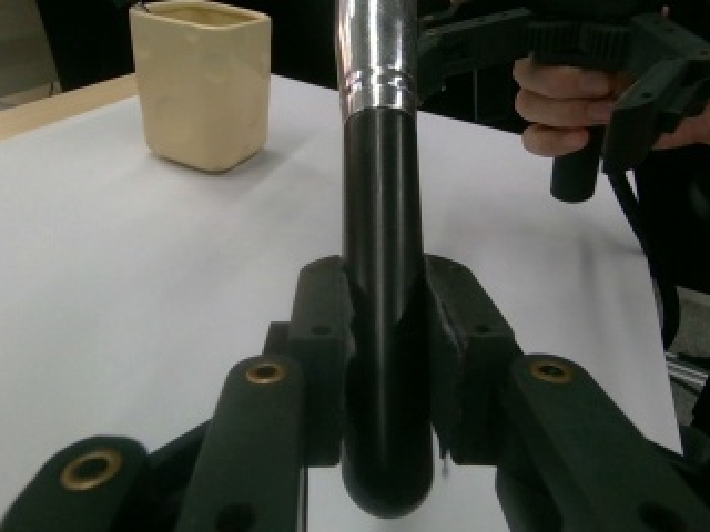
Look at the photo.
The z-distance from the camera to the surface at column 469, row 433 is 0.073 meters.
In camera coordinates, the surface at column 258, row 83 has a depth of 0.366 meters.
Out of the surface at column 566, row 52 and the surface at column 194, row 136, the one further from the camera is the surface at column 194, row 136.
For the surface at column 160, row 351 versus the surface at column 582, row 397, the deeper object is the surface at column 160, row 351.
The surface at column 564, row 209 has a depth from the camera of 0.418 meters.
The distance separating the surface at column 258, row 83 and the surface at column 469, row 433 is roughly 0.348 meters.
